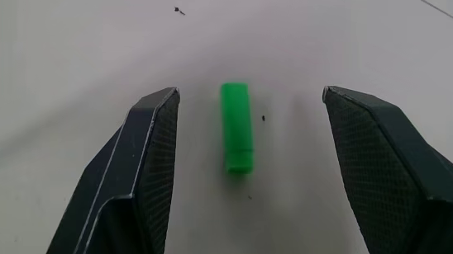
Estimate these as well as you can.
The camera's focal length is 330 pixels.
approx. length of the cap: 1.2 inches
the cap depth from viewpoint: 4.2 inches
